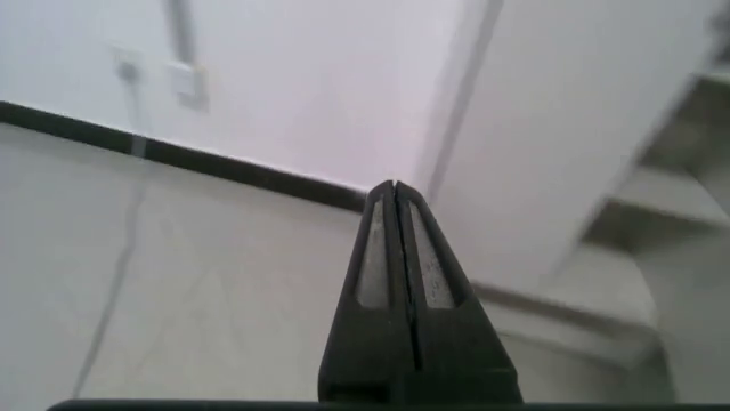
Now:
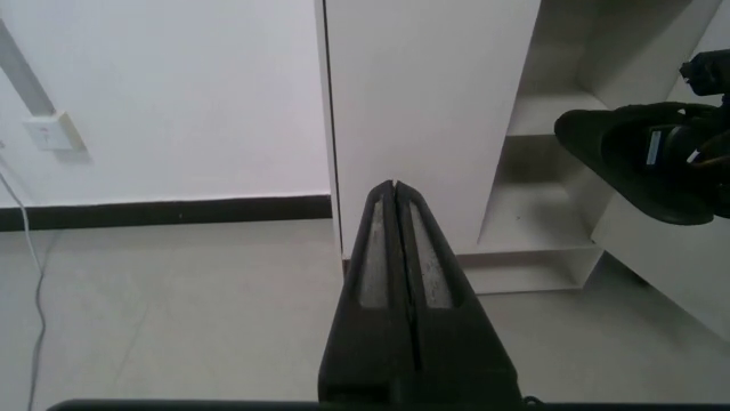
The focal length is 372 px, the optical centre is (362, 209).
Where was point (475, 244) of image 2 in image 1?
[541, 290]
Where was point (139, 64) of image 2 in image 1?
[281, 40]
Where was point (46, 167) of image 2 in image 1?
[169, 106]
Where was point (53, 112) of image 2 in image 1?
[193, 62]
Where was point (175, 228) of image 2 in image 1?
[257, 191]
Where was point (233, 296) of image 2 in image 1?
[296, 268]
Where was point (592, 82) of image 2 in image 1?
[701, 168]
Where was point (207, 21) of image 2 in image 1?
[353, 17]
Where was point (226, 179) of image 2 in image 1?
[317, 161]
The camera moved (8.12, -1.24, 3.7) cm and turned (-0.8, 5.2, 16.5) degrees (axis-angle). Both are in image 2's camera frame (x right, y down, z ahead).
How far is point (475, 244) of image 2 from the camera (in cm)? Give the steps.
Match in image 1: (541, 290)
Lens distortion: small
Without the rotation = (541, 290) rotated by (0.8, -5.2, -16.5) degrees = (515, 234)
Parallax in x = 515 − 475 = 40 px
Pixels from centre = 515 − 362 = 153 px
Depth = (focal length × move right − pixels from centre × move ahead) ÷ parallax = (372 × 8.12 − 153 × 3.7) ÷ 40 = (3020.64 − 566.1) ÷ 40 = 2454.54 ÷ 40 = 61.4 cm
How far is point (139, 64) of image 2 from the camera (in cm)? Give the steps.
Match in image 1: (281, 40)
Lens distortion: small
Without the rotation = (281, 40) rotated by (0.8, -5.2, -16.5) degrees = (197, 65)
Parallax in x = 197 − 139 = 58 px
Pixels from centre = 197 − 362 = -165 px
Depth = (focal length × move right − pixels from centre × move ahead) ÷ parallax = (372 × 8.12 − (-165) × 3.7) ÷ 58 = (3020.64 − (-610.5)) ÷ 58 = 3631.14 ÷ 58 = 62.6 cm
